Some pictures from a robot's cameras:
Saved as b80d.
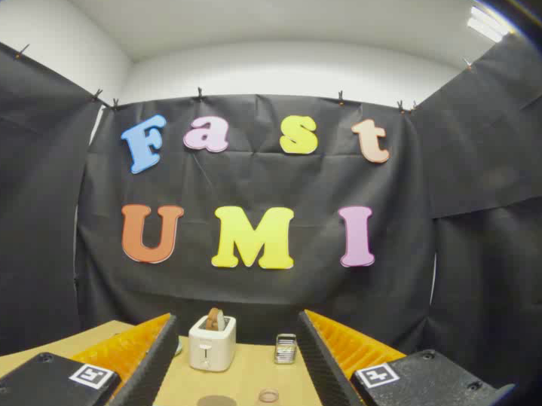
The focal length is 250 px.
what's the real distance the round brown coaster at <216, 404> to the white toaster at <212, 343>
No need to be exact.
Close to 22 cm.

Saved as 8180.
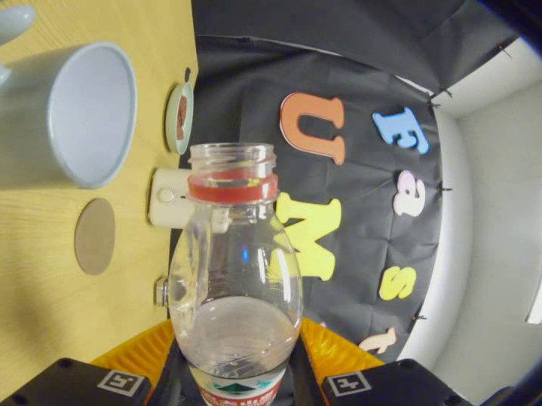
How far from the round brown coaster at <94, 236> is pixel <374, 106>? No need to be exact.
Roughly 136 cm.

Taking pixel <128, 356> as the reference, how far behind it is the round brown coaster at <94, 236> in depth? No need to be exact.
That's about 17 cm.

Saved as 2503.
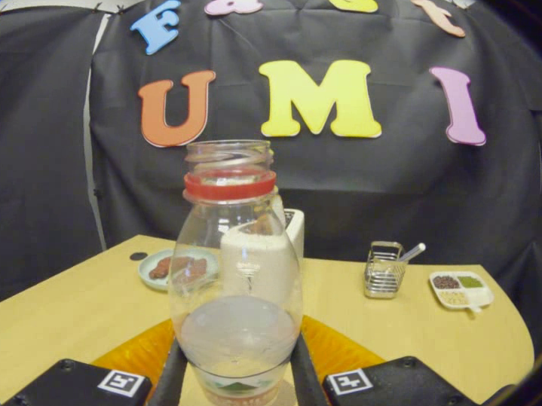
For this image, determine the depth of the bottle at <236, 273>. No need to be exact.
9 cm, roughly.

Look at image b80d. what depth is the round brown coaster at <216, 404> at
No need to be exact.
Maybe 40 cm.

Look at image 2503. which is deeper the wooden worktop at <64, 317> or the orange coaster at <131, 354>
The wooden worktop is more distant.

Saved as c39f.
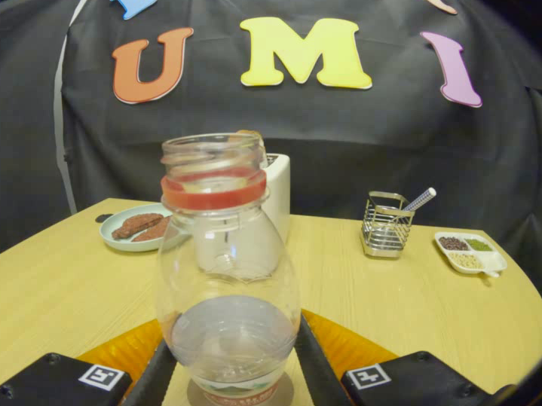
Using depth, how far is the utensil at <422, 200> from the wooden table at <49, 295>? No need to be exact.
Roughly 61 cm in a straight line.

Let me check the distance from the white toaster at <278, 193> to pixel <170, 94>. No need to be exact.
They're about 57 cm apart.

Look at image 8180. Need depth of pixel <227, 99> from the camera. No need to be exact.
I'd say 84 cm.

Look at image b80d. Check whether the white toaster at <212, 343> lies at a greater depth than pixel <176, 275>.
No

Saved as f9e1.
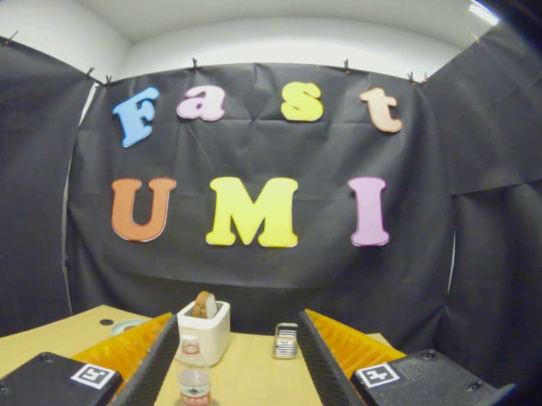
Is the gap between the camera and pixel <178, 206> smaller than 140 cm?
Yes

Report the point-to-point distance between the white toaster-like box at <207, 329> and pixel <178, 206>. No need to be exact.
About 63 cm, straight-line.

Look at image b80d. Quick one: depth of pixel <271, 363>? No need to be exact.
Approximately 65 cm.

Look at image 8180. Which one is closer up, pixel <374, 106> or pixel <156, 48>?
It's pixel <156, 48>.

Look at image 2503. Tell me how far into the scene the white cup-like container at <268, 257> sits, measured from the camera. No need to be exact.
About 9 cm from the camera.

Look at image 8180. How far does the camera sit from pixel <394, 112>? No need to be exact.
About 123 cm.

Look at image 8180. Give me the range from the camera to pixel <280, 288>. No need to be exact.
Around 9 cm.

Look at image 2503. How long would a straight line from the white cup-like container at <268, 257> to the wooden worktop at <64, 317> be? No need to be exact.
roughly 54 cm

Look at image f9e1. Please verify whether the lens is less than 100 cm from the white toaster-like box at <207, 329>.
Yes

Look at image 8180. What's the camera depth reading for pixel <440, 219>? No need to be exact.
The depth is 134 cm.

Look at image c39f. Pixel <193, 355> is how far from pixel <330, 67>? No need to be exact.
It comes to 71 cm.

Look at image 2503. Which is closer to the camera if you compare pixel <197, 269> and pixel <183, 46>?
Pixel <197, 269>, it seems.

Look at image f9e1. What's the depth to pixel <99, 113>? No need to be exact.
The depth is 118 cm.

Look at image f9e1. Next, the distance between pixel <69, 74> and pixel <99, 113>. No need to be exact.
It comes to 48 cm.

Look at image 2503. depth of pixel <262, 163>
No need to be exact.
Pixel <262, 163> sits about 9 cm away.

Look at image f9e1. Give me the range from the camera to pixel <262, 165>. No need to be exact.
Looks like 105 cm.

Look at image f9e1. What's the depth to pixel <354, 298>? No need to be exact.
84 cm, roughly.

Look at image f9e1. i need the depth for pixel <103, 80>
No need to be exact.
I'd estimate 134 cm.

